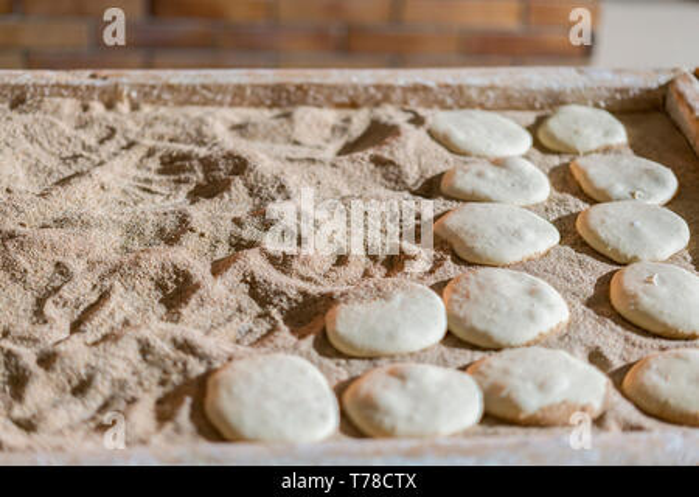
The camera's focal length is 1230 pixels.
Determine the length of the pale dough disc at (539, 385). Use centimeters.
12.0

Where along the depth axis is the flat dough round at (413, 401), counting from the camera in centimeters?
103.5

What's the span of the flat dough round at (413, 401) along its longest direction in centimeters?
11.8

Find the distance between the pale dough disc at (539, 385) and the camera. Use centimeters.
105.7

